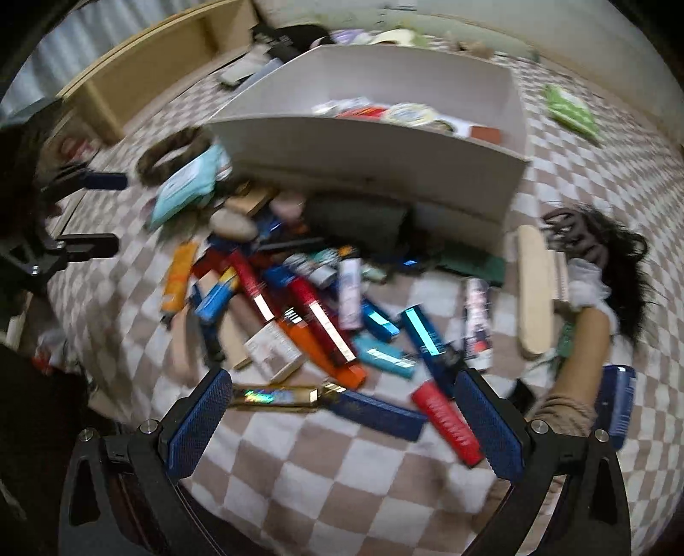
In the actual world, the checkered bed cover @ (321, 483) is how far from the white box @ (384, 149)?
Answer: 0.252 m.
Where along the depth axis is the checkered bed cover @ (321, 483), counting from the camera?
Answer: 0.157 m.
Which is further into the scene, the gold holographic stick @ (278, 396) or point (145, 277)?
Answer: Point (145, 277).
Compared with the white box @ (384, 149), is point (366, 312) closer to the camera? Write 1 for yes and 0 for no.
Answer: 0
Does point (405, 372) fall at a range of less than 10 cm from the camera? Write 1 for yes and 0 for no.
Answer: 0
